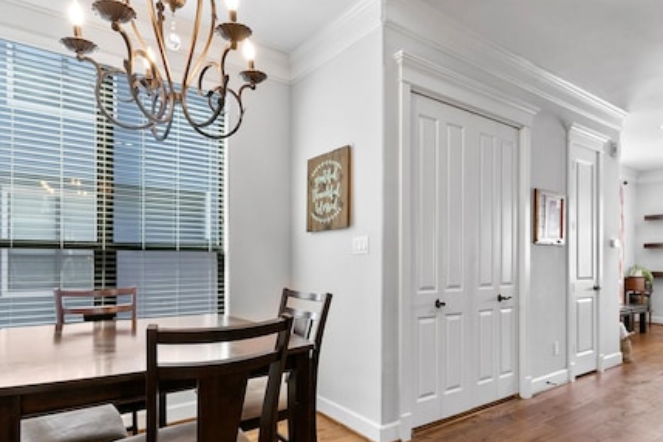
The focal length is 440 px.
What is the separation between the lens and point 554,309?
3987 mm

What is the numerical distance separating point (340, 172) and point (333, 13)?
1.04m

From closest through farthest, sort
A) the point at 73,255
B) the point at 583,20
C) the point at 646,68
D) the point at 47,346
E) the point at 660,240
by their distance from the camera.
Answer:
the point at 47,346 < the point at 73,255 < the point at 583,20 < the point at 646,68 < the point at 660,240

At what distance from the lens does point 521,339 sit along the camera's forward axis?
3577 millimetres

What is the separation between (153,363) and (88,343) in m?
0.79

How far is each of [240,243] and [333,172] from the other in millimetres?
884

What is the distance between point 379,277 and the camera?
2.72 meters

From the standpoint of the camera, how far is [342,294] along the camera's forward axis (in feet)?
9.90

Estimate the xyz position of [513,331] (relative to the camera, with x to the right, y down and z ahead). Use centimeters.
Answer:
(146, 90, 356)

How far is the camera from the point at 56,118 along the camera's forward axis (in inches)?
106

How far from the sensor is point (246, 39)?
5.73 feet

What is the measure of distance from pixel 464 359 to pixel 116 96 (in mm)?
2998

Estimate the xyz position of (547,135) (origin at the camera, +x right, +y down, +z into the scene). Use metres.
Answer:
(1.89, -0.73, 4.07)

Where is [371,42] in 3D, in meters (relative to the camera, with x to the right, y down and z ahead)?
(0.24, -1.11, 2.89)

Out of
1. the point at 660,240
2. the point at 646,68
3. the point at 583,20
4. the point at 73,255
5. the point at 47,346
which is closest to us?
the point at 47,346

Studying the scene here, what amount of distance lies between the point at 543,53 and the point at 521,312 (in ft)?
6.65

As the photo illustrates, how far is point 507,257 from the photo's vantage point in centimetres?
355

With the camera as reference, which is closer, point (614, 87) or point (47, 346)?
point (47, 346)

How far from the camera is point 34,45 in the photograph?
2.62m

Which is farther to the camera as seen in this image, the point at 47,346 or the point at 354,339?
the point at 354,339

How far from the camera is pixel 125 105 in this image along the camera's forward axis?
2949 millimetres

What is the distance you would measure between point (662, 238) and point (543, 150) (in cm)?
591
